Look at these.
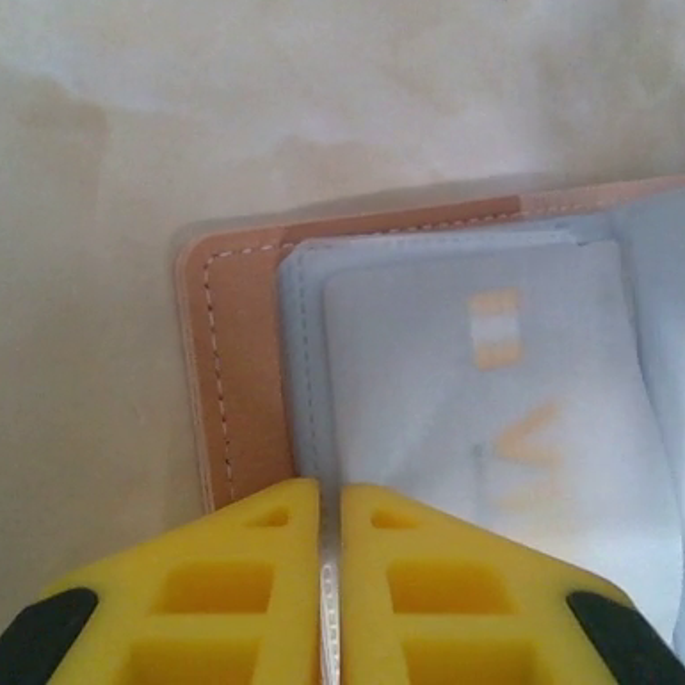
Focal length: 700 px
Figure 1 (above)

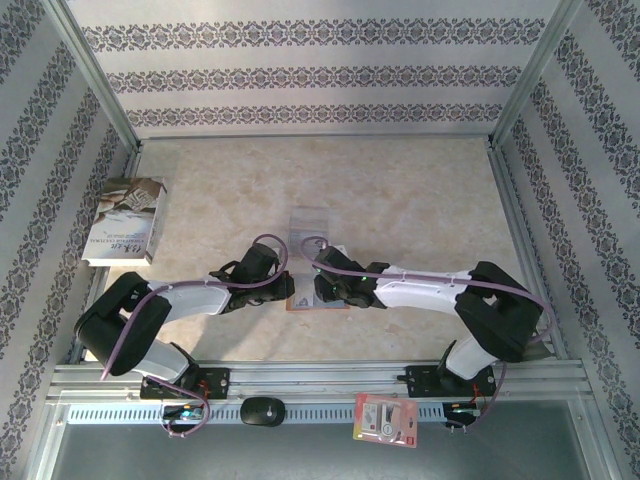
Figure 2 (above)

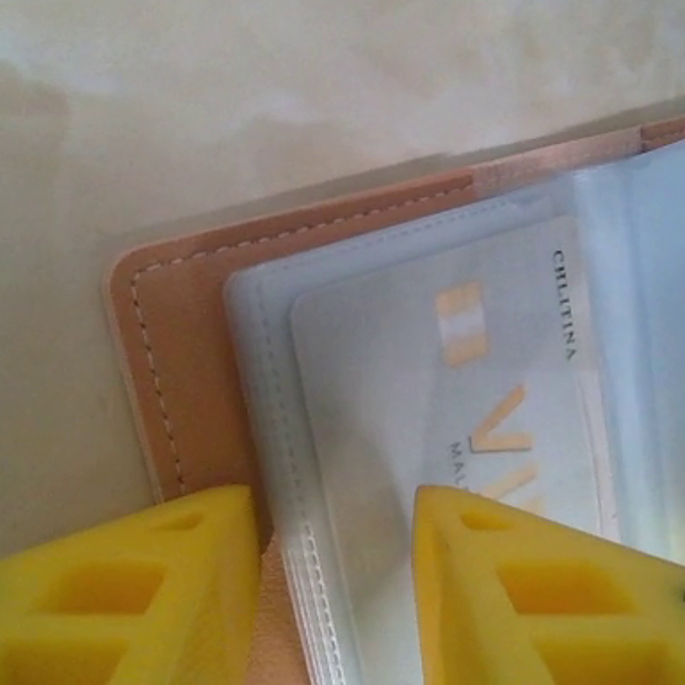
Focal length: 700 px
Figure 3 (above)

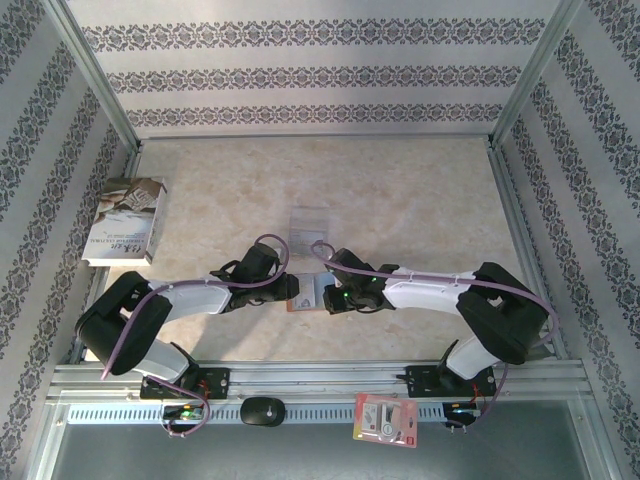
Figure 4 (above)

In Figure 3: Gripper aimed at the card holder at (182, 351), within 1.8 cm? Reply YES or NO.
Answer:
NO
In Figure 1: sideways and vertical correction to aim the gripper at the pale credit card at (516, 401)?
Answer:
3 cm to the right and 1 cm up should do it.
